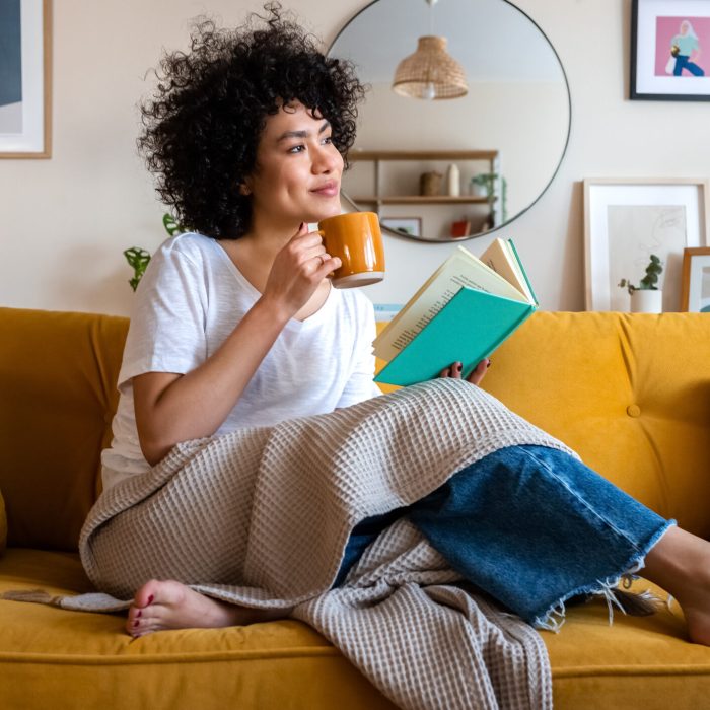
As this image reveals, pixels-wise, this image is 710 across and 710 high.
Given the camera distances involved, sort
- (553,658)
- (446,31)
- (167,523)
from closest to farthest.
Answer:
(553,658), (167,523), (446,31)

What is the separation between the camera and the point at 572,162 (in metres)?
2.39

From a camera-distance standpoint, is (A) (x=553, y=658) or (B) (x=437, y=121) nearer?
(A) (x=553, y=658)

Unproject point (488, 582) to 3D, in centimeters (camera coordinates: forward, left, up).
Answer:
(103, -16, -27)

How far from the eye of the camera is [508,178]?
2.36 metres

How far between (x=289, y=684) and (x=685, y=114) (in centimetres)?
201

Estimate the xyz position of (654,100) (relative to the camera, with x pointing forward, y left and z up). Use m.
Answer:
(2.38, -0.82, 0.69)

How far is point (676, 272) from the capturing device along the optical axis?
2.35 meters

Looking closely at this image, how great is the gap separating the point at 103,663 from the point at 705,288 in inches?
73.0

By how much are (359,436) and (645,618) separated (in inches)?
16.9

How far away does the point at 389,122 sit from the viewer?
2.35 meters

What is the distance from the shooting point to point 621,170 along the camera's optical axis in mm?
2389

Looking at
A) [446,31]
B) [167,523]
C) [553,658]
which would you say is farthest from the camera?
[446,31]

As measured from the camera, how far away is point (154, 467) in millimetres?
1220

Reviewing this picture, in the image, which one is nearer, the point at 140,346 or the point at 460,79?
the point at 140,346

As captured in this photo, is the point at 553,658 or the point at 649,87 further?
the point at 649,87

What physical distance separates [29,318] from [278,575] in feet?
2.88

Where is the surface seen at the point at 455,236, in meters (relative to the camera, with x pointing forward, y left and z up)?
(2.36, -0.27, 0.32)

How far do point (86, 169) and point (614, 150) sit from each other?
146 centimetres

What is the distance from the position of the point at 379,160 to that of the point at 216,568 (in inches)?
57.1

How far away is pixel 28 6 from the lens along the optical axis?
7.91 ft

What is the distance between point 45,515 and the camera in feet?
5.31

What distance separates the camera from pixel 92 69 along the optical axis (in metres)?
2.41
